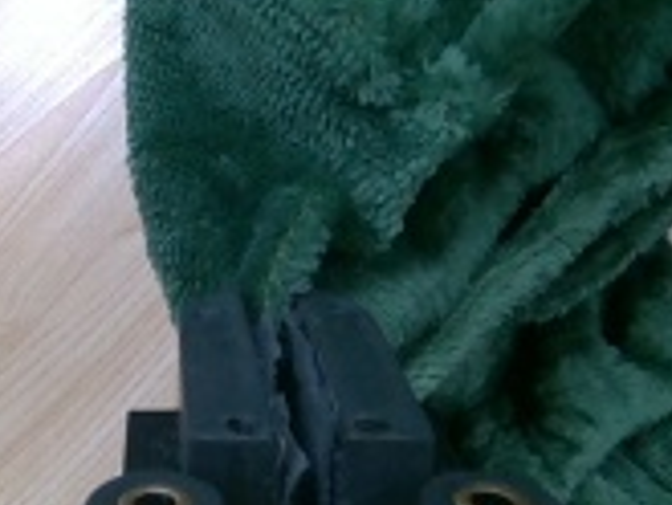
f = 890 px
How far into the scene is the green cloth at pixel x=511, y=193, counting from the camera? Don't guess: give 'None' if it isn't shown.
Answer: 5.5 inches.
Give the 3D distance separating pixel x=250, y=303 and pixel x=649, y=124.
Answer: 3.0 inches.
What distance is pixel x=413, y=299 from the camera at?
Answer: 4.8 inches.
